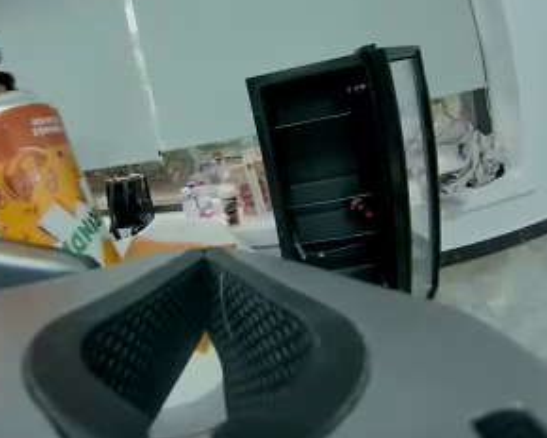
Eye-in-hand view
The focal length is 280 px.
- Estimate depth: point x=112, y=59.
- 1309 millimetres
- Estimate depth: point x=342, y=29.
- 1169 millimetres
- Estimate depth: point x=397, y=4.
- 1093 millimetres
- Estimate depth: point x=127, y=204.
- 1559 millimetres
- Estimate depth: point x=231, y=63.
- 1280 millimetres
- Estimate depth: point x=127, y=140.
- 1529 millimetres
